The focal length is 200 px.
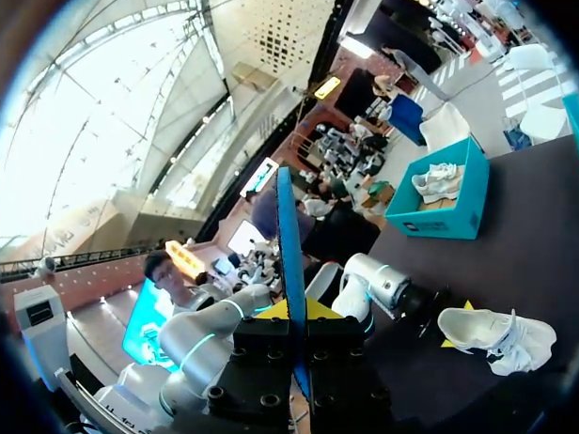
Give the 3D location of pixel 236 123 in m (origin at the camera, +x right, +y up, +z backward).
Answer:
(-1.848, 3.220, -6.113)

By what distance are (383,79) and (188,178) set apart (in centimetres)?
616.0

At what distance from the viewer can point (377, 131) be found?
4798 mm

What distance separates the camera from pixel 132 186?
12.867 ft

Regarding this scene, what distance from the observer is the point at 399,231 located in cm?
79.4

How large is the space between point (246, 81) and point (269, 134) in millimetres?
2445

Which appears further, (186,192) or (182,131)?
(186,192)

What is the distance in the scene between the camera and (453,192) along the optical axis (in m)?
0.51

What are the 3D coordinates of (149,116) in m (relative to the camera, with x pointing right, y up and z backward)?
(-3.293, 2.372, -3.342)

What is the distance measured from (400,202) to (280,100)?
689.6 centimetres

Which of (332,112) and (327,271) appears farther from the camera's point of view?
(332,112)

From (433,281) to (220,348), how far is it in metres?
0.59

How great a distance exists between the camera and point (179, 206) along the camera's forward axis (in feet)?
20.13

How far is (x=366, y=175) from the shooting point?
4229mm

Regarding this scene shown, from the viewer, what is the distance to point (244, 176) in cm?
738.0

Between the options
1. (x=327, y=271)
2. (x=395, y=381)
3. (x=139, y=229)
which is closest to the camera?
(x=395, y=381)

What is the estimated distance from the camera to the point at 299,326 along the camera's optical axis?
8.5cm

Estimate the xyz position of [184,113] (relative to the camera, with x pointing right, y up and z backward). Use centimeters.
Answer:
(-286.7, 283.4, -429.8)

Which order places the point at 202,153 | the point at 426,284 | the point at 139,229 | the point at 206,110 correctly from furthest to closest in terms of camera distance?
the point at 202,153 → the point at 206,110 → the point at 139,229 → the point at 426,284

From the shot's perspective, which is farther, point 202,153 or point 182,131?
point 202,153

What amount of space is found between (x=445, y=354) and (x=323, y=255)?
161.6 centimetres

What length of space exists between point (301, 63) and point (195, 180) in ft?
17.20

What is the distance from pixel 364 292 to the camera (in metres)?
0.47
